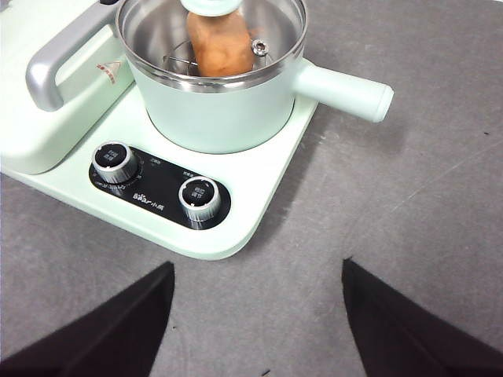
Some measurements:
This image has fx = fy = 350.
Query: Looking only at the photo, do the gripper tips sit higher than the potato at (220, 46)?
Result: no
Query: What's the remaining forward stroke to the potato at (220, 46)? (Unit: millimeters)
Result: 215
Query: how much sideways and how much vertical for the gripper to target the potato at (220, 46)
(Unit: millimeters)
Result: left by 32, up by 74
